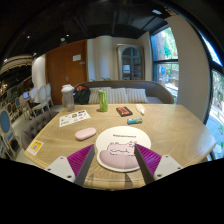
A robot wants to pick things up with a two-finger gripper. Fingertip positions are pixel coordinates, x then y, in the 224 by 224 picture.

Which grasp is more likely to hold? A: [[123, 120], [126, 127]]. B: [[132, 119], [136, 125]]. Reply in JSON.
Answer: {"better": "B", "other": "misses"}

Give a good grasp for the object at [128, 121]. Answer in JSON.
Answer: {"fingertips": [[126, 122], [142, 123]]}

